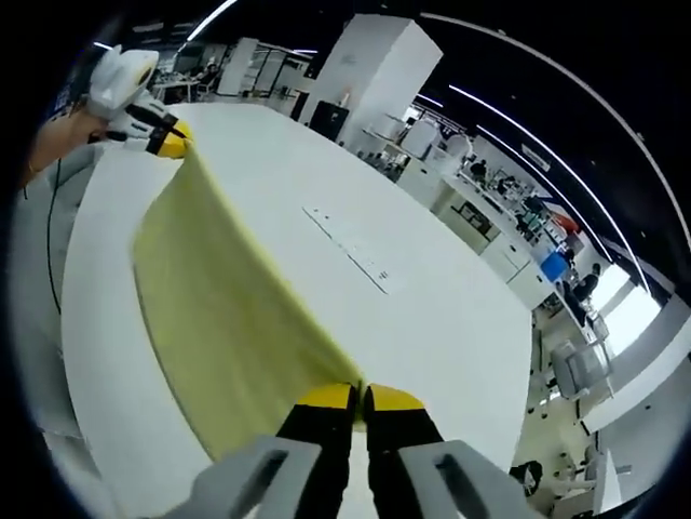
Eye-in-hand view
nearer the camera, the desk at 433,313 or the garment at 217,313:
garment
pixel 380,98 vs pixel 313,150 closest:
pixel 313,150
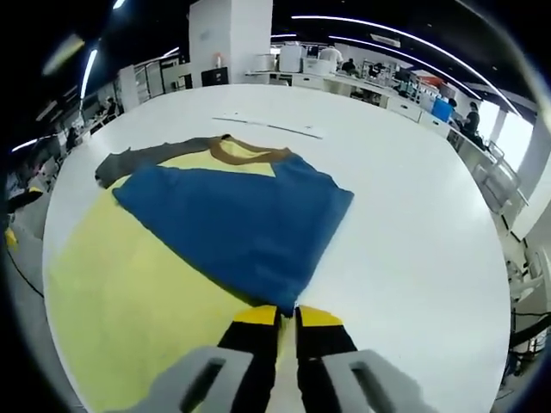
nearer the camera, pixel 403,353 or the blue sleeve at 241,218:
pixel 403,353
pixel 189,230 vs pixel 178,169 closest:
pixel 189,230
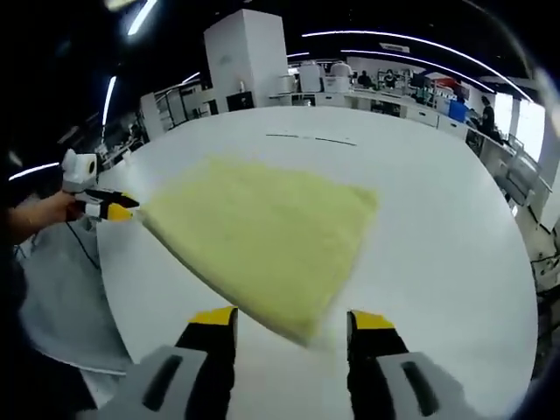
nearer the camera, pixel 273,105 or the white table at 437,236:
white table at 437,236
pixel 265,78 vs pixel 291,291 closest:
pixel 291,291
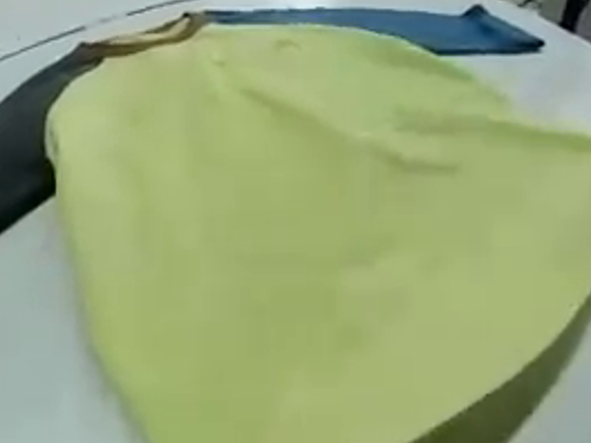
nearer the camera, pixel 551,10 or pixel 529,260:
pixel 529,260
pixel 278,238 vs pixel 184,314 closest:
pixel 184,314
